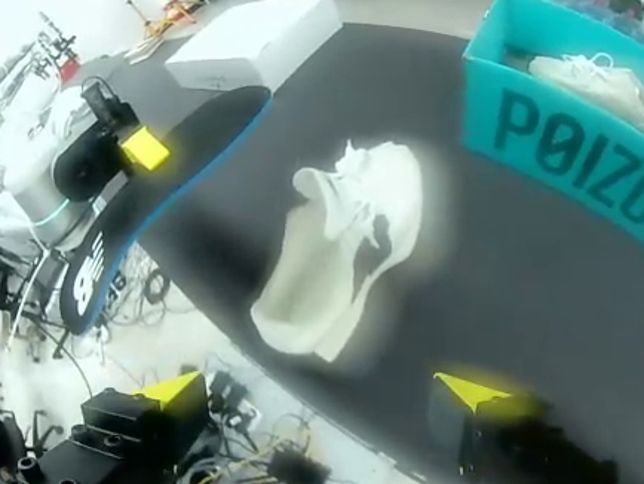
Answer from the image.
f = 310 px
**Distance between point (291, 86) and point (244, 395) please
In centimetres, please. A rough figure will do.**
98 centimetres

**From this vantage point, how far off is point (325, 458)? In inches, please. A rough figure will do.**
33 inches

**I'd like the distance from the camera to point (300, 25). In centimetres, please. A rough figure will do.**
55 centimetres

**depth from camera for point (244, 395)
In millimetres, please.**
995 millimetres

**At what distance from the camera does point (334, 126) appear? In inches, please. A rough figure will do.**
20 inches

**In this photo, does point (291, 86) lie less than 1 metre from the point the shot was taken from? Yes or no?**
Yes

